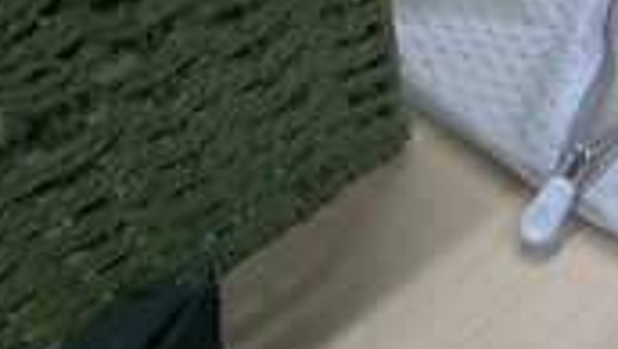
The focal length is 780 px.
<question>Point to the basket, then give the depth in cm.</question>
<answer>(48, 55), 14.9 centimeters</answer>
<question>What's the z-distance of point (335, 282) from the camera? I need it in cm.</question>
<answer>The distance between the lens and point (335, 282) is 20.6 centimeters.</answer>
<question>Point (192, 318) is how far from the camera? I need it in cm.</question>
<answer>The depth of point (192, 318) is 8.8 centimeters.</answer>
